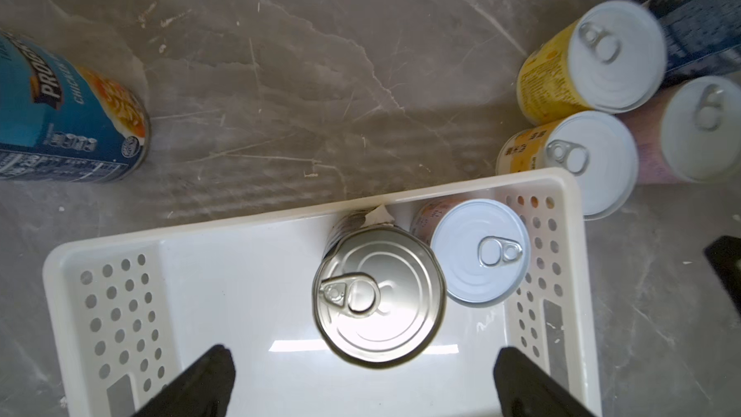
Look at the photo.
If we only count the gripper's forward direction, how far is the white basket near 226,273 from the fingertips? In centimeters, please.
Approximately 14 centimeters.
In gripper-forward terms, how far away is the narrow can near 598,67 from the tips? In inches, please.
That'd be 6 inches.
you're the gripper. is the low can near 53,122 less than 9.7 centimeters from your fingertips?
no
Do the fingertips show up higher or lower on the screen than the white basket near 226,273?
The fingertips are lower in the image.
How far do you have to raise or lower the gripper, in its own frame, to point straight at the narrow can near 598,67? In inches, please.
You'd move 3 inches up.
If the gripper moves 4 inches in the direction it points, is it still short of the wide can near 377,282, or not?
no
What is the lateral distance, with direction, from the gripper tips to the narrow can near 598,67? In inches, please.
Approximately 7 inches right.
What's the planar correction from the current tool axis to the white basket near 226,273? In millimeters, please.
You'd move 120 millimeters left and 77 millimeters down.
